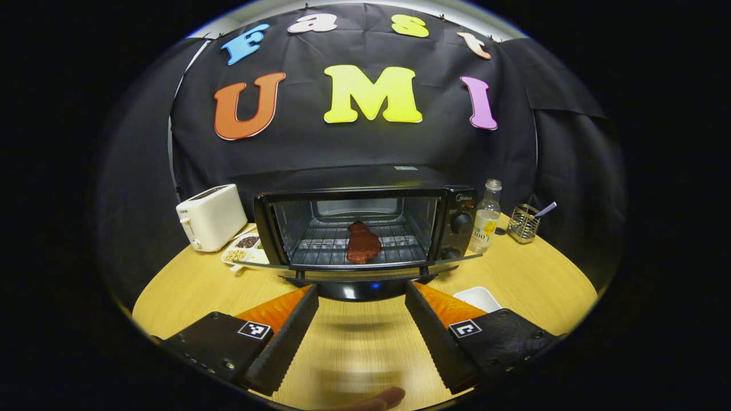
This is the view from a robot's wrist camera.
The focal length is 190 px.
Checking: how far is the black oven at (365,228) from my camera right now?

0.371 meters

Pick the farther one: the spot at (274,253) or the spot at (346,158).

the spot at (346,158)

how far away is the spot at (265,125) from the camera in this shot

0.493 meters

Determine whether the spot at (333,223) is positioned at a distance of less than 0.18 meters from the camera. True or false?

false

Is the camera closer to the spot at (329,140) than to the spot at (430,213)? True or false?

false

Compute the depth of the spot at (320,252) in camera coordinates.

0.319 meters

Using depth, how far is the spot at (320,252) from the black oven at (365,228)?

0.108 meters

